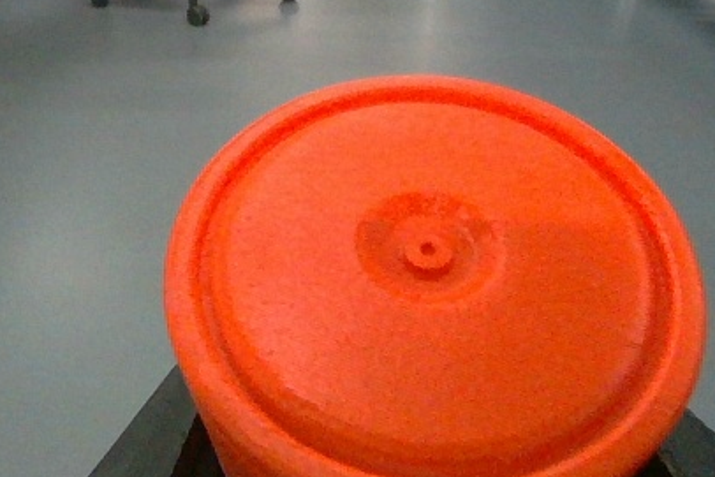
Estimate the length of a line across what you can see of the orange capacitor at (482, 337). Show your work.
Real size ≈ 4.7 cm
Edges: (169, 337), (705, 337)
Apparent size = 705 - 169 = 536 px
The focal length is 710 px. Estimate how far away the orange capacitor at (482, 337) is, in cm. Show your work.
Depth = focal length · real size / apparent size = 710 · 4.7 / 536 = 6.2 cm
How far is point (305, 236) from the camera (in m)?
0.066
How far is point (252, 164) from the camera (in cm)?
6.9
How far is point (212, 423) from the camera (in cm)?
6.2
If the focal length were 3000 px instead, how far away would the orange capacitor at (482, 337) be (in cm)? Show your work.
Depth = focal length · real size / apparent size = 3000 · 4.7 / 536 = 26.3 cm
